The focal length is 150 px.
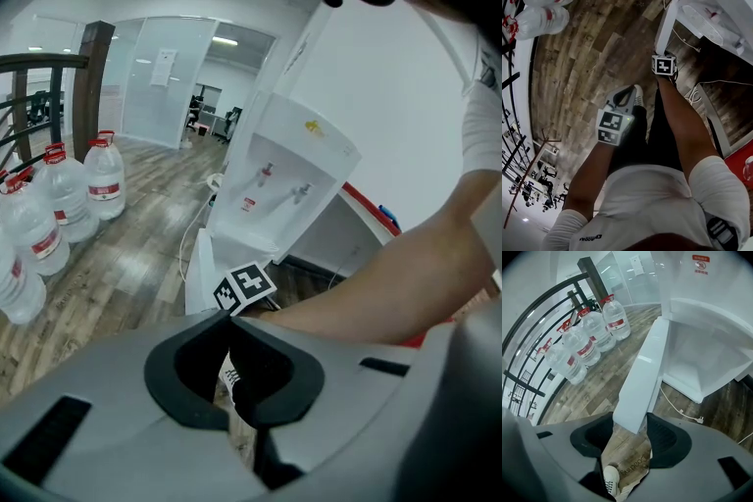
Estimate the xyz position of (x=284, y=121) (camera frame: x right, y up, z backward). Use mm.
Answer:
(80, 269, -252)

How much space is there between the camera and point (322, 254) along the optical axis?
113.0 centimetres

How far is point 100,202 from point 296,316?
3.556ft

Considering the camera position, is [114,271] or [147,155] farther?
[147,155]

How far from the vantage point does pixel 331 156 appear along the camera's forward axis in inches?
11.67

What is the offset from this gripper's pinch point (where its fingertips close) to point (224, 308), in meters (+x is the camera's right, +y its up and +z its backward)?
(-0.033, -0.042, -0.121)

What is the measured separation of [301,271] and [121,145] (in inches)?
114.71

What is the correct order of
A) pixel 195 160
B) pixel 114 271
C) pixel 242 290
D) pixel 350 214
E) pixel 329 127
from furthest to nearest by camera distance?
1. pixel 195 160
2. pixel 350 214
3. pixel 114 271
4. pixel 329 127
5. pixel 242 290

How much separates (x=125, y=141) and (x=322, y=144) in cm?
295.4

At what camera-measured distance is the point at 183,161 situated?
1.764 meters

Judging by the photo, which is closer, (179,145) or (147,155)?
(147,155)

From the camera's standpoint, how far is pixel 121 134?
164.7 centimetres

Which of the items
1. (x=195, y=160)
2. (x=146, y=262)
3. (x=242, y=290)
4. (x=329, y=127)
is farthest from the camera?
(x=195, y=160)

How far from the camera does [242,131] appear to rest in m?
0.277

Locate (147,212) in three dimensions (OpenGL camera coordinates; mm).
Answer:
(-734, 284, -887)

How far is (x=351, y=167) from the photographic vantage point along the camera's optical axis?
308mm

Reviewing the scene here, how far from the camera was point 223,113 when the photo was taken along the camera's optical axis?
334.8cm

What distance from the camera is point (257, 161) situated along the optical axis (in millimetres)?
326

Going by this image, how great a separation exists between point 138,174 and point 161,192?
422 millimetres

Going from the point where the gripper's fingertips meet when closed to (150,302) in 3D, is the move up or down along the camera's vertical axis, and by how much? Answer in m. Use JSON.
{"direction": "down", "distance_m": 0.189}

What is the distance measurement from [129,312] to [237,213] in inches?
24.36

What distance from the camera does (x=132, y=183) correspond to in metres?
1.011

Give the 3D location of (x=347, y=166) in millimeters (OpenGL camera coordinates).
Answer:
(240, 202, -307)

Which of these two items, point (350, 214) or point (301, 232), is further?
point (350, 214)

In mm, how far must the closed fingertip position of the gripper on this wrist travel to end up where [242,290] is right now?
105

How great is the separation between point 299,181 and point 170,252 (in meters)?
0.757

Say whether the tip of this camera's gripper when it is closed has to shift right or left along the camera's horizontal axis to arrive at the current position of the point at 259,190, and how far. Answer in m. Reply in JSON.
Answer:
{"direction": "right", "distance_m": 0.035}
